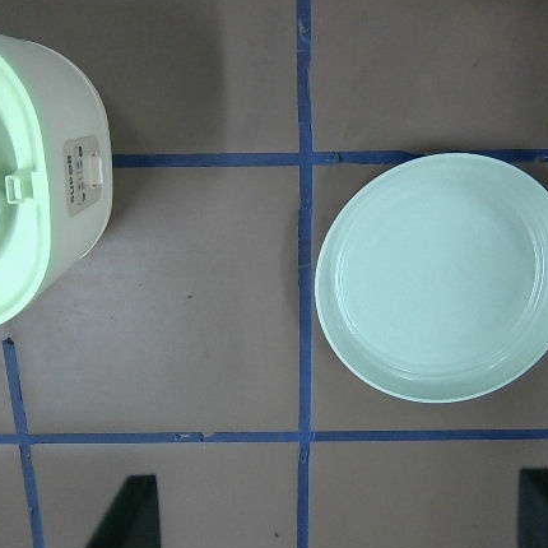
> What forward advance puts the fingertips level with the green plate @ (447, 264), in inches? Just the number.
12.1
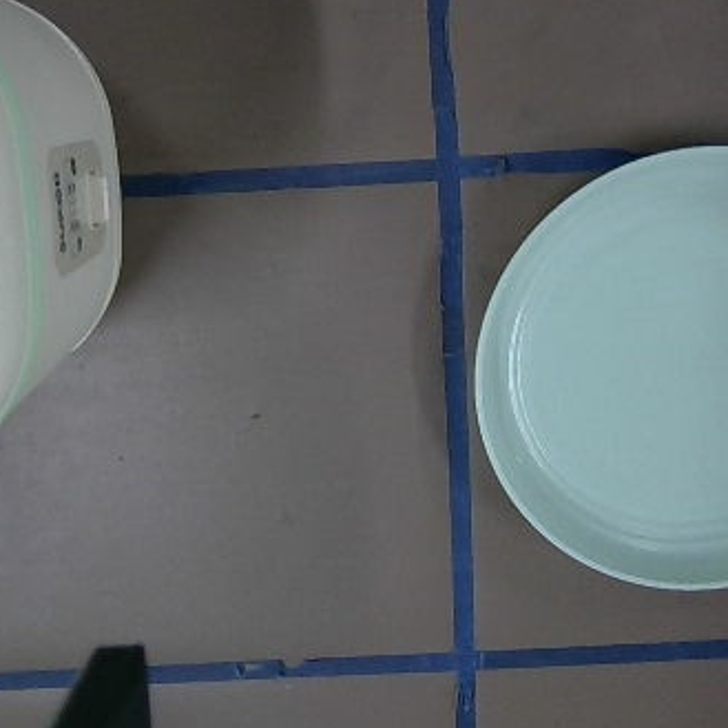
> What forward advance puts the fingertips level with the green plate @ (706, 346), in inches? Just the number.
12.0
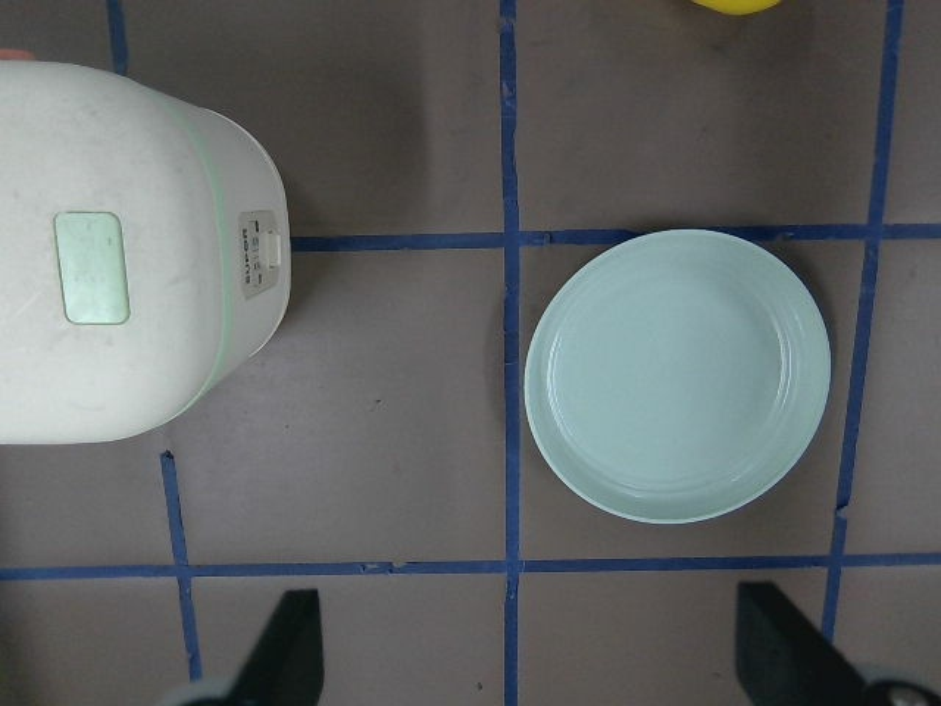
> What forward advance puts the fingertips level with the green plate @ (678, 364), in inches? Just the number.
11.9
